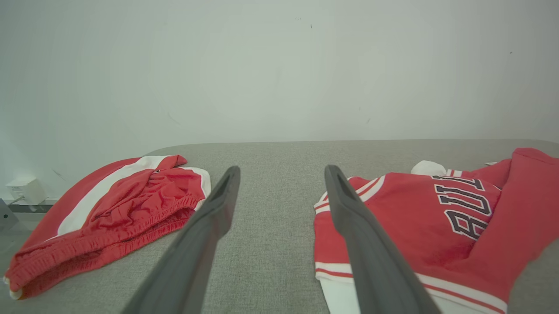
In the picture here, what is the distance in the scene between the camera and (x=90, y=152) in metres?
0.66

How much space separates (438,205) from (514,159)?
0.21 metres

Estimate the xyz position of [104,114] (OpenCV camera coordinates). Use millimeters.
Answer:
(-518, -156, 602)

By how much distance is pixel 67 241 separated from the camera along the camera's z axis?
0.665 feet

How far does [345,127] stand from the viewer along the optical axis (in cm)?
63.7

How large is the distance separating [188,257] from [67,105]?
82.4cm

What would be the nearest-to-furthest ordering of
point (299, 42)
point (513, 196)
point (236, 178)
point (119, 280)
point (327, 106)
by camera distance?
point (236, 178), point (119, 280), point (513, 196), point (299, 42), point (327, 106)

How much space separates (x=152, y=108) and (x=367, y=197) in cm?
62.2

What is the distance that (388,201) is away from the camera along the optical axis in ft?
0.81

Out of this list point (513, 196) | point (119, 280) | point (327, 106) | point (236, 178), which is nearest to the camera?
point (236, 178)

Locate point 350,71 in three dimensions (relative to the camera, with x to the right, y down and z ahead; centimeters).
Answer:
(19.1, -26.0, 56.8)

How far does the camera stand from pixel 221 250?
8.95 inches

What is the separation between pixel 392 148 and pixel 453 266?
0.916 ft

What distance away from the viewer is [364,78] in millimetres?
576

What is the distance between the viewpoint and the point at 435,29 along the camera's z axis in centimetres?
52.3

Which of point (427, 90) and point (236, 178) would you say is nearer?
point (236, 178)

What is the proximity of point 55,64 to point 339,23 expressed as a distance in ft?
2.52

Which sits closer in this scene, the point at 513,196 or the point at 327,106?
the point at 513,196

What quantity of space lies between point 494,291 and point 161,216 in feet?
1.12

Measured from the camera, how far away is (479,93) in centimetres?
59.4

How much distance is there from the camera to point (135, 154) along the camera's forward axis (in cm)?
66.3

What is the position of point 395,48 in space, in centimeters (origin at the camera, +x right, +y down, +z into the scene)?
(30.6, -31.4, 54.3)

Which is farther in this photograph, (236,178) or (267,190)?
(267,190)
